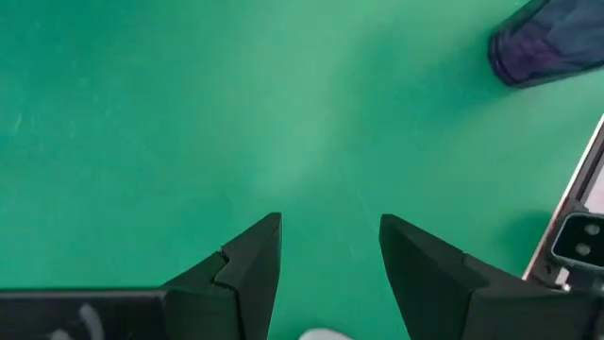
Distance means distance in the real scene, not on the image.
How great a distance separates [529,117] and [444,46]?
119 mm

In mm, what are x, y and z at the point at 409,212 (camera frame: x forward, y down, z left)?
(278, 36, -95)

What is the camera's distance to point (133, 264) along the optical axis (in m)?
0.21

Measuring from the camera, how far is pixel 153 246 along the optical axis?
21.4cm

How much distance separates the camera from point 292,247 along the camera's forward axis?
0.800 ft

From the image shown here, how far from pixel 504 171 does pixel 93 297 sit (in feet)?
1.16

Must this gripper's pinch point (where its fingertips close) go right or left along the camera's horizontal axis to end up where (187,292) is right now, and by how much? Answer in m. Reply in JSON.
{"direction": "left", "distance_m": 0.024}

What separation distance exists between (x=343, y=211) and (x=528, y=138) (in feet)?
0.72

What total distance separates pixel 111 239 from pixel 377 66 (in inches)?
9.96

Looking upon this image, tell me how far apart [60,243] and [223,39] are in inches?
7.20

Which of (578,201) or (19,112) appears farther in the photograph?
(578,201)

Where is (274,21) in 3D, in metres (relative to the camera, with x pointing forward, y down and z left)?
(0.250, -0.125, 0.025)

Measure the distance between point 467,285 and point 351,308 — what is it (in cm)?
21.4

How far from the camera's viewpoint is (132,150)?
0.21m

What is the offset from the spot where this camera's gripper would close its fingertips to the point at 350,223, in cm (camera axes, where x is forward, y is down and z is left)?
(15.0, 2.4, -2.9)

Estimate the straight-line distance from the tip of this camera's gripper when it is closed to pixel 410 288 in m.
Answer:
0.03

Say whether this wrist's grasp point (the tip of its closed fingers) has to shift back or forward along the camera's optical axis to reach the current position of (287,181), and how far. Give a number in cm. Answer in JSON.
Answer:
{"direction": "forward", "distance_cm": 13.7}

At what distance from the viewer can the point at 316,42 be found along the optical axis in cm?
26.0

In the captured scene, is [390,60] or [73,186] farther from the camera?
[390,60]

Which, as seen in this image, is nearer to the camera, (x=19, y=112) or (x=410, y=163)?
(x=19, y=112)

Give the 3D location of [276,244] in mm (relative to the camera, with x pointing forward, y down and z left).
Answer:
(91, 21, 8)

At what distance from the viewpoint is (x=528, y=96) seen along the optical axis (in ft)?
1.04

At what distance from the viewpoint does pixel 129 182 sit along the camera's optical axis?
0.697 feet

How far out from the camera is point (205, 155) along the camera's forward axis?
229 millimetres

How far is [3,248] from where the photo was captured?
0.624 feet
